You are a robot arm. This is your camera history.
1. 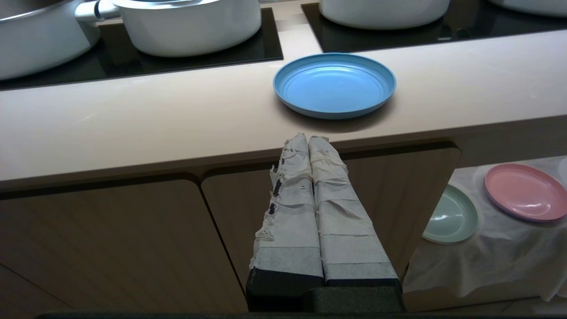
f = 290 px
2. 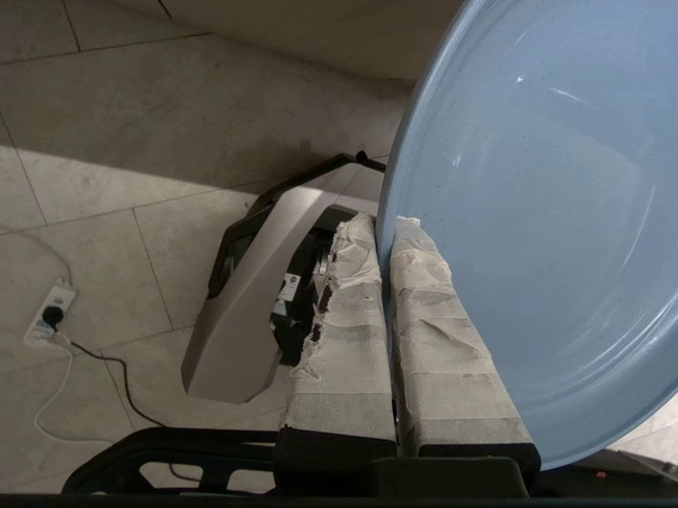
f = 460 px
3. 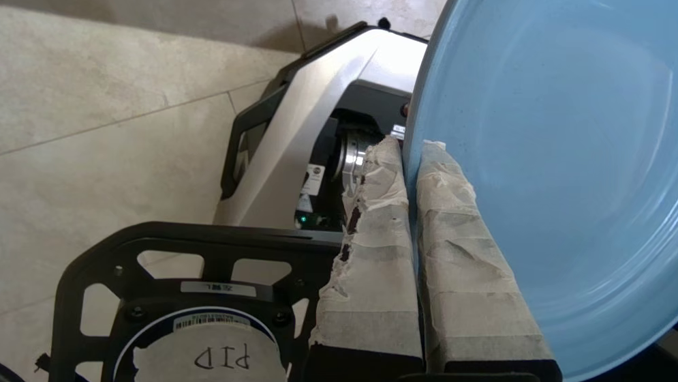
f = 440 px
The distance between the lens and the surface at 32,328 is 41.2 inches.
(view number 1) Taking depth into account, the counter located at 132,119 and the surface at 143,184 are 5.0 inches apart.
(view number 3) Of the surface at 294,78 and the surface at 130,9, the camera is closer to the surface at 294,78.
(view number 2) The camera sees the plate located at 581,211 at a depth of 6.4 inches.
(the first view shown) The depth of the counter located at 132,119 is 18.7 inches.
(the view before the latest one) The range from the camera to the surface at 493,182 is 5.8 inches.
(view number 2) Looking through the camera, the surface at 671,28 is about 5.7 inches away.
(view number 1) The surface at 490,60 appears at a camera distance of 21.3 inches.
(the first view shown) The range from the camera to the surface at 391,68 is 21.3 inches.
